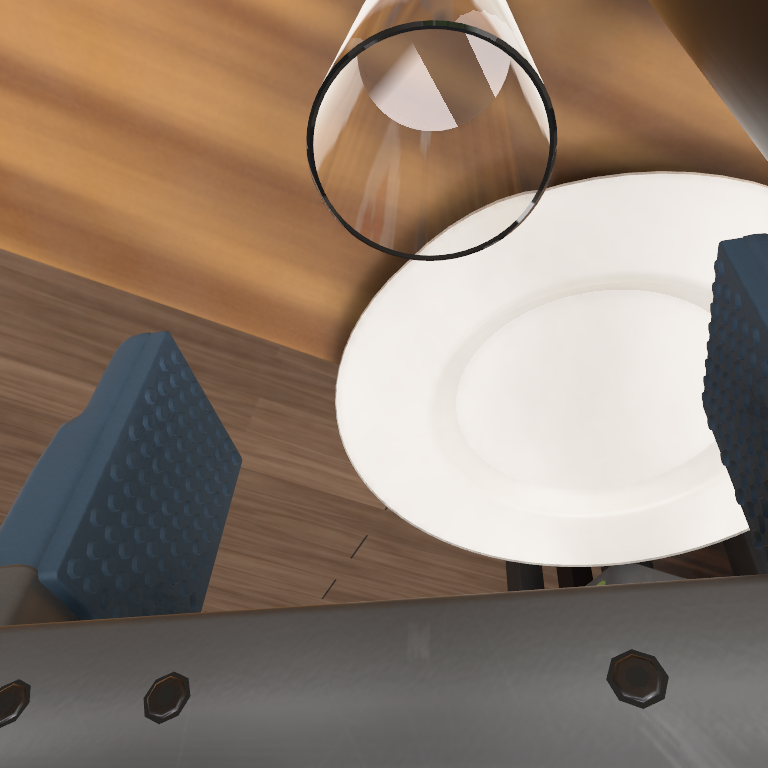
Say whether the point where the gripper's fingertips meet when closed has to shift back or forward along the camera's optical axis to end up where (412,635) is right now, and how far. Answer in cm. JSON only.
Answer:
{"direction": "back", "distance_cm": 6.6}

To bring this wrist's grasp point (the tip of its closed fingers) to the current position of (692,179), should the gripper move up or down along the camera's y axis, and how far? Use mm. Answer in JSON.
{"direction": "up", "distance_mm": 77}

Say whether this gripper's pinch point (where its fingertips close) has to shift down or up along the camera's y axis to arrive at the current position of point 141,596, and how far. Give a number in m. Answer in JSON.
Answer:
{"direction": "down", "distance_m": 0.036}

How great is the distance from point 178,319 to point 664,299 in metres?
1.331

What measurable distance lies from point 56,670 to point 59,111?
276 mm

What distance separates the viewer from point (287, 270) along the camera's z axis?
333 mm

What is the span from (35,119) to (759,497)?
302 millimetres

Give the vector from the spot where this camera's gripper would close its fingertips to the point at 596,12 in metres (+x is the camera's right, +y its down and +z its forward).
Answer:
(0.066, -0.130, 0.117)

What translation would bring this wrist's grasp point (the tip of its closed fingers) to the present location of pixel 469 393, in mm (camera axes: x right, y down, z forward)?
(36, 8, 244)

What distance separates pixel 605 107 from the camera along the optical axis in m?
0.270

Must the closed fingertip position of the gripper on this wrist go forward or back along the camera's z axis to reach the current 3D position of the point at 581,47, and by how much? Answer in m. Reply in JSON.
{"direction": "forward", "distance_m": 0.125}

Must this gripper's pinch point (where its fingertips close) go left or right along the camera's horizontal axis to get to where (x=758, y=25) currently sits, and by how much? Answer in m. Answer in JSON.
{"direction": "right", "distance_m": 0.045}

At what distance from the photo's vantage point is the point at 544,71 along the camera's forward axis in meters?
0.263

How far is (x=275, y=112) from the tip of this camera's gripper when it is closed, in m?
0.192

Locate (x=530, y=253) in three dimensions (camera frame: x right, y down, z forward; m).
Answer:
(0.063, -0.057, 0.299)

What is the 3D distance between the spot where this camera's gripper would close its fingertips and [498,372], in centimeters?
23.7

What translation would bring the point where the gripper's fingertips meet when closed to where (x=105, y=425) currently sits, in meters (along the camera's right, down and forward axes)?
(-0.056, 0.010, -0.020)

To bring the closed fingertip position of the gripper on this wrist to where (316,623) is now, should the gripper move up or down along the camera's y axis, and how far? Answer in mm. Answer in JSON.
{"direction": "down", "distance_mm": 27}

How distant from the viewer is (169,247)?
0.328 m

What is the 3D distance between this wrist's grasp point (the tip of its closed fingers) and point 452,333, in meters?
0.205
